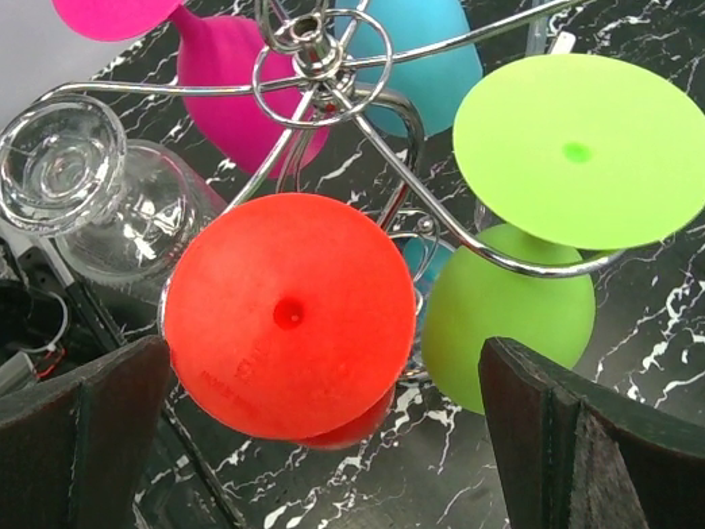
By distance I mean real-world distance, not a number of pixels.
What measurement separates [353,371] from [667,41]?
0.575 metres

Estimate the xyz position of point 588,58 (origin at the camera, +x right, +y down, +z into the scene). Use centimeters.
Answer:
(7.7, -6.7, 17.5)

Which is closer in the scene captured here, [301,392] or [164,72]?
[301,392]

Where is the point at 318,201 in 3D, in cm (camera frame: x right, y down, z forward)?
(-1.1, -1.9, 16.6)

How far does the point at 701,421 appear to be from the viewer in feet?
1.366

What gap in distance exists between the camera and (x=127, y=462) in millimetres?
117

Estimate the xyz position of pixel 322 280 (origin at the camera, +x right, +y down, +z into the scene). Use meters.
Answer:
(-0.009, 0.005, 0.162)

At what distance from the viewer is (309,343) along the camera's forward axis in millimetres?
157

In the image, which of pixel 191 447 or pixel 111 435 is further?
pixel 191 447

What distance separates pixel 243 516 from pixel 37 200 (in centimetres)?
36.0

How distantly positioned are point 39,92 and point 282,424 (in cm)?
72.8

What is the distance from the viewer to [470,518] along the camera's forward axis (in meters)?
0.422

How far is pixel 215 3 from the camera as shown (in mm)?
693

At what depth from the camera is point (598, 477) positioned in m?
0.081

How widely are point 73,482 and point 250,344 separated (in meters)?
0.068

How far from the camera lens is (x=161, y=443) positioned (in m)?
0.497

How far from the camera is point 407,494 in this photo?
1.436 ft

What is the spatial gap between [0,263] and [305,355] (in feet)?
1.393

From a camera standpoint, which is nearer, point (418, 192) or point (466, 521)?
point (418, 192)

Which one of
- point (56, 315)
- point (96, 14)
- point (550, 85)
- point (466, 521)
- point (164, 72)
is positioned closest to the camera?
point (550, 85)

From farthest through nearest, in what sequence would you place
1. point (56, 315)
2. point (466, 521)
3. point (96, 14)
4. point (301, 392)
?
point (56, 315), point (466, 521), point (96, 14), point (301, 392)

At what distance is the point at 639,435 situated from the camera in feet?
0.248

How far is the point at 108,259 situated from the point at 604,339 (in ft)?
1.315
